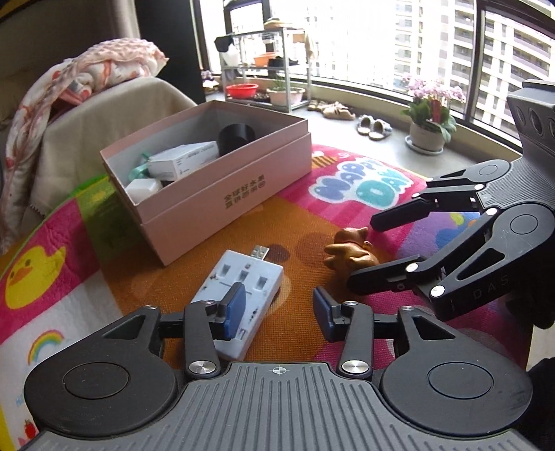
So which is further, the open pink box at pixel [222, 187] or the point at [452, 323]?
Options: the point at [452, 323] | the open pink box at pixel [222, 187]
Answer: the open pink box at pixel [222, 187]
Using depth, how far is the point at [299, 334] from the white USB hub at pixel [258, 299]?
Options: 3.6 centimetres | 2.0 centimetres
Answer: 3.6 centimetres
Between the open pink box at pixel [222, 187] and the point at [342, 65], how far is it?
Options: 236.6 centimetres | 25.4 centimetres | 53.5 centimetres | 112.5 centimetres
Answer: 236.6 centimetres
Depth of the white USB hub at pixel [258, 299] from the viewer?
Options: 16.4 centimetres | 10.4 centimetres
Answer: 16.4 centimetres
